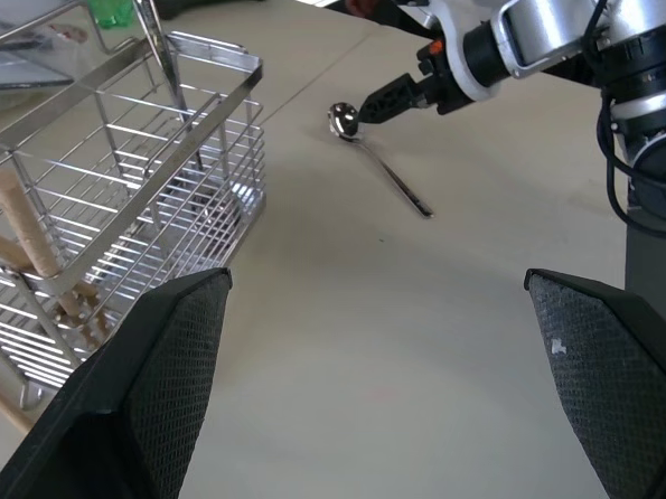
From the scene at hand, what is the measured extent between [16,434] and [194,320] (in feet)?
0.82

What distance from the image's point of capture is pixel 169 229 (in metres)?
0.34

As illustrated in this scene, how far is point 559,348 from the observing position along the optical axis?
0.09 meters

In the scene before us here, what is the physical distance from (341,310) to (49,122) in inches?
8.48

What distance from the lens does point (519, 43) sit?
30.4 cm

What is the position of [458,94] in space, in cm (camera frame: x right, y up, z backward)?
(10.1, 12.5, -35.5)

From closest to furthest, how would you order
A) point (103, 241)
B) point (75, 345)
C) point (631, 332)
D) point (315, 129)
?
point (631, 332) → point (103, 241) → point (75, 345) → point (315, 129)

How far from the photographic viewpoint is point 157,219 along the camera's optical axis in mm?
247

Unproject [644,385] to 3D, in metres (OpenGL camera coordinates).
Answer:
(0.045, -0.020, -0.063)

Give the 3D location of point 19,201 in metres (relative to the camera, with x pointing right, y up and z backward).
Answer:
(-0.117, 0.018, -0.165)

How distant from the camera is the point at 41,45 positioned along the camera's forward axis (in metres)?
0.51

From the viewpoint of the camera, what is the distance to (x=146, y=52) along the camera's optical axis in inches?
11.73

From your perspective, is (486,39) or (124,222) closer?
(124,222)

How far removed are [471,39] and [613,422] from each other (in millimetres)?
324

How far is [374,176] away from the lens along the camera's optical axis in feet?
1.42

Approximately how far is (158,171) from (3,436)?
0.589 ft

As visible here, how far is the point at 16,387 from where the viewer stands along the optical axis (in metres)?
0.27

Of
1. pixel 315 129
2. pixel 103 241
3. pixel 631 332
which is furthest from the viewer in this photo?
pixel 315 129

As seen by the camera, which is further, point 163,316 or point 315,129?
point 315,129

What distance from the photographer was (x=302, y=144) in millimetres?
456

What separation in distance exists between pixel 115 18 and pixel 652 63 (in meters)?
0.62

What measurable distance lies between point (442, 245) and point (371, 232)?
0.205 feet

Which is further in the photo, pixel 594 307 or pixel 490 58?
pixel 490 58
